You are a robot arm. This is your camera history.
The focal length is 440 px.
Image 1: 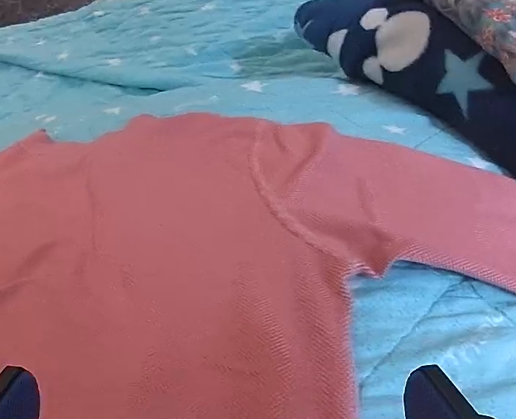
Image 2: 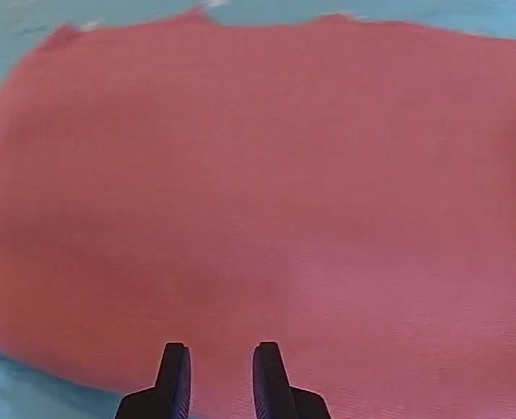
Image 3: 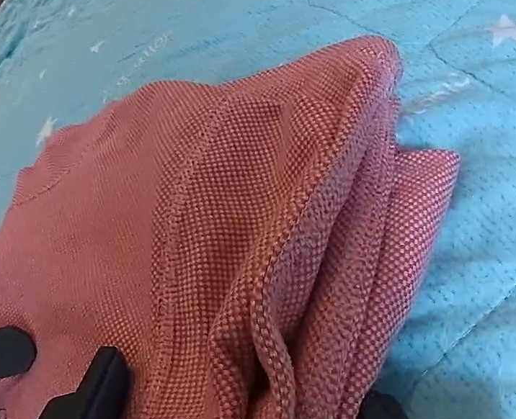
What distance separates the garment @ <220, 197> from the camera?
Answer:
12.3 centimetres
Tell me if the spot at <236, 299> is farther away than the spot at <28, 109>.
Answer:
no
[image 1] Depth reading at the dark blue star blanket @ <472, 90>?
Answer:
31.6 centimetres
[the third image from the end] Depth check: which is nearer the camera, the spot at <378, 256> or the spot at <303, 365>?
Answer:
the spot at <303, 365>
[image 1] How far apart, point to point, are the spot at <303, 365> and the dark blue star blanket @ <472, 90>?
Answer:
26.3 centimetres
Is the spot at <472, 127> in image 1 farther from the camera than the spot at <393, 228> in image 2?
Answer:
yes
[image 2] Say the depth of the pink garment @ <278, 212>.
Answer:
19.7 centimetres
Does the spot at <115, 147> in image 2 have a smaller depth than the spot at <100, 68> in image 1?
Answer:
yes
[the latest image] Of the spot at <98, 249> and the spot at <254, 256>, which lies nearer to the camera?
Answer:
the spot at <254, 256>
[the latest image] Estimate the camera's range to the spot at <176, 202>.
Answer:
12.6 centimetres
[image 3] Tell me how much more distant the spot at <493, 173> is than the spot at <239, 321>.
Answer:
2.9 centimetres
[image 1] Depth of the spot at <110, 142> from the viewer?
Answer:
35.1 centimetres
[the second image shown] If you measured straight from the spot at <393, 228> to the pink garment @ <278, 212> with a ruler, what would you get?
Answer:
5.1 centimetres
